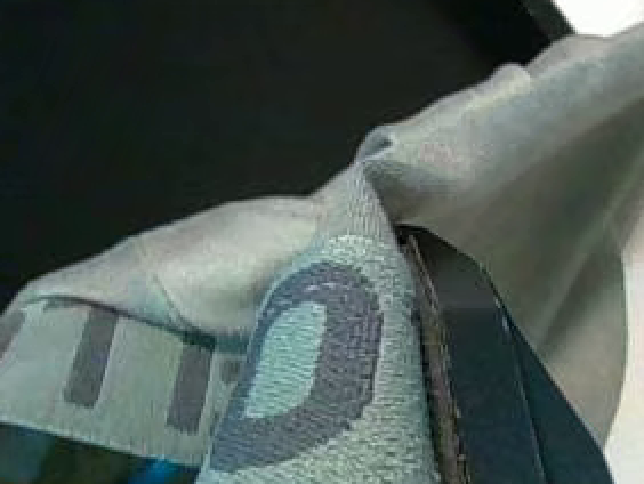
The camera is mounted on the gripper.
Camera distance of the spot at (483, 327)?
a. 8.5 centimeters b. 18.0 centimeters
a
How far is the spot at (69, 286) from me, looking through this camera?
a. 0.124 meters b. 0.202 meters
a
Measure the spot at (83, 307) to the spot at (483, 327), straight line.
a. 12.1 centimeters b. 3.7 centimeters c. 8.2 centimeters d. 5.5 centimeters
d
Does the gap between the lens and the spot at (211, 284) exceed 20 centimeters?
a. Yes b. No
b
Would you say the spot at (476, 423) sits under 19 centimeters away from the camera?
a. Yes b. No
a
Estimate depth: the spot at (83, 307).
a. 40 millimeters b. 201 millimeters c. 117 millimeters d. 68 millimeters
c
